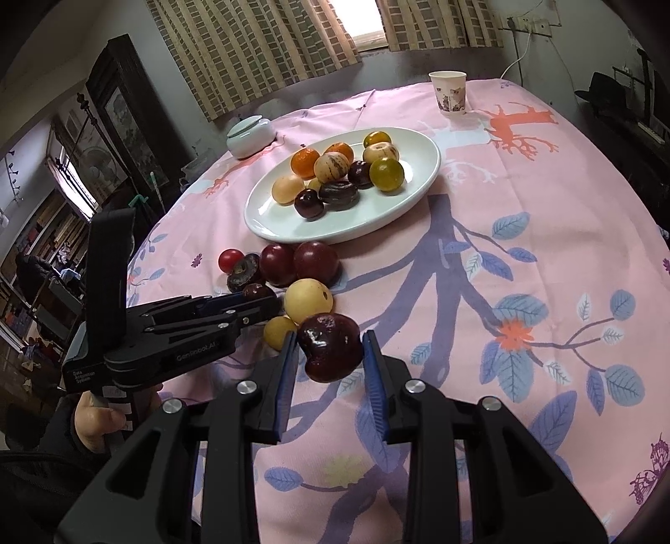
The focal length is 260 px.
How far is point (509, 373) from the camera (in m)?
0.12
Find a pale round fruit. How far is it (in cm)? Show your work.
Location: (308, 297)
Edge pixels: (284, 308), (328, 289)
Span in the image = √((328 − 284)² + (308 − 289)²) = 48 px
Actual span ≈ 3.7 cm
Distance from the camera = focal length × actual span ÷ span in the image = 260 × 3.7 ÷ 48 = 20.0 cm
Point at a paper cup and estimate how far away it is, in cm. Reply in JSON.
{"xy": [447, 83], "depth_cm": 33.0}
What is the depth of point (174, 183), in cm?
148.3
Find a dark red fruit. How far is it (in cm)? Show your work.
Location: (329, 339)
Edge pixels: (323, 313), (339, 379)
Span in the image = √((339 − 323)² + (379 − 313)²) = 68 px
Actual span ≈ 3.3 cm
Distance from the camera = focal length × actual span ÷ span in the image = 260 × 3.3 ÷ 68 = 12.6 cm
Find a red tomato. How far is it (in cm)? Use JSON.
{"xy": [229, 257], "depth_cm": 28.0}
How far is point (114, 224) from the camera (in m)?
0.10
